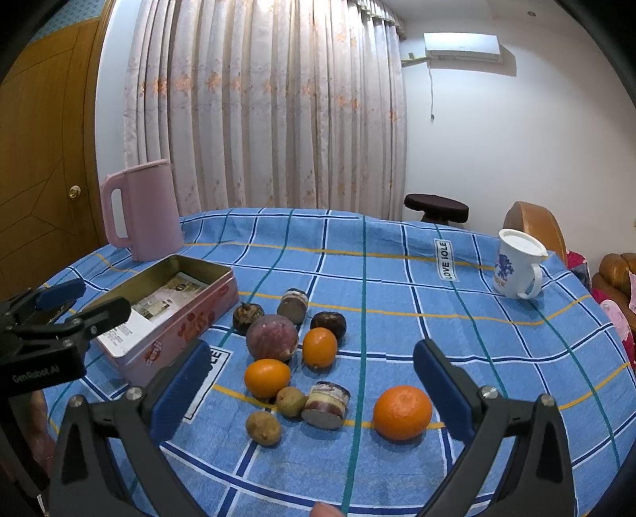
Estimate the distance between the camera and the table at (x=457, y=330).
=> 25.8 centimetres.
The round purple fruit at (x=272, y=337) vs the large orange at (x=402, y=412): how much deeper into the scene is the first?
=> 7.1 centimetres.
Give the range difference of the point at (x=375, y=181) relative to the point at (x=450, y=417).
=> 201.7 centimetres.
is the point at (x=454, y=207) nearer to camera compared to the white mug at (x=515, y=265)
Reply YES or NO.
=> NO.
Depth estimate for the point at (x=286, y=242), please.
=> 48.8 centimetres.
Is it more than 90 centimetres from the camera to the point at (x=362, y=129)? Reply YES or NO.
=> YES.
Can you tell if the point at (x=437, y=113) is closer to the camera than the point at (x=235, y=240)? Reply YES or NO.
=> NO.
